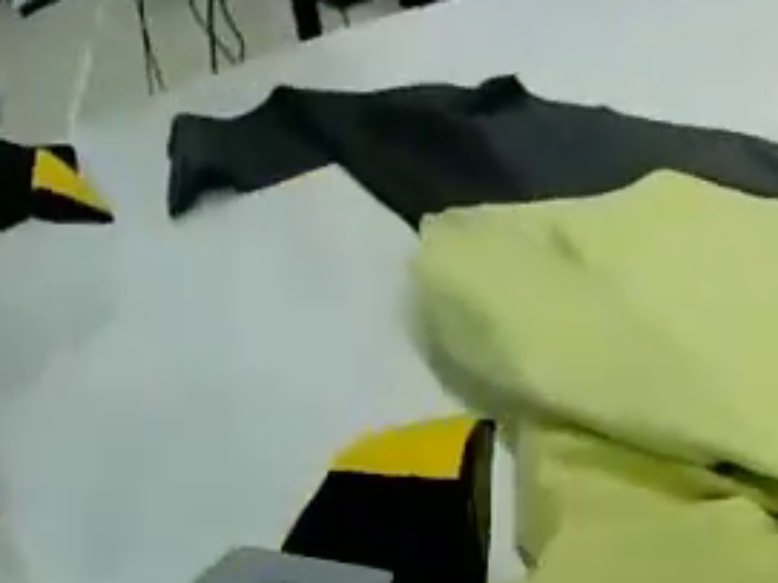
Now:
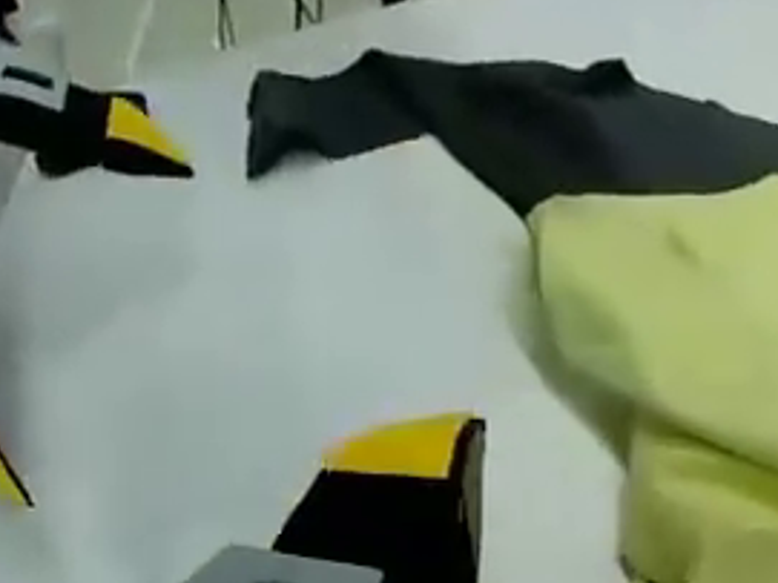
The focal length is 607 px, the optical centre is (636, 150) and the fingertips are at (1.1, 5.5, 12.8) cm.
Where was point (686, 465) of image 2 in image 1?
[569, 453]
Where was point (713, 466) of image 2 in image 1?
[591, 452]
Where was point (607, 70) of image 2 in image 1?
[499, 86]
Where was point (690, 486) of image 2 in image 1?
[571, 473]
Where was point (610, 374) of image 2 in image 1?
[492, 373]
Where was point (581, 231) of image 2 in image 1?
[464, 240]
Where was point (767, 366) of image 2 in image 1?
[652, 355]
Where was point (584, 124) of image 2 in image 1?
[478, 141]
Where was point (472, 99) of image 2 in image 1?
[375, 125]
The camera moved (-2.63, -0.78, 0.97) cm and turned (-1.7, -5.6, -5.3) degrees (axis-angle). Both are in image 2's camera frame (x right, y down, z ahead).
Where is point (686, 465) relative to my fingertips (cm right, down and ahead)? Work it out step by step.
Match in image 1: (569, 453)
Lens distortion: too large to triangulate
Depth ≈ 16.6 cm
Right of the camera ≈ 1.5 cm
Down from the camera ≈ 9.6 cm
Offset = (right, down, depth) - fingertips = (1.5, 9.6, 16.6) - (1.1, 5.5, 12.8) = (0.4, 4.1, 3.8) cm
Between the fingers? no
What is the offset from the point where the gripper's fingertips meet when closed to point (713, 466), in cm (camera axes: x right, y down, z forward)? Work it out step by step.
Match in image 1: (591, 452)
Lens distortion: too large to triangulate
Depth ≈ 16.5 cm
Right of the camera ≈ 2.3 cm
Down from the camera ≈ 9.6 cm
Offset = (right, down, depth) - fingertips = (2.3, 9.6, 16.5) - (1.1, 5.5, 12.8) = (1.2, 4.1, 3.7) cm
Between the fingers? no
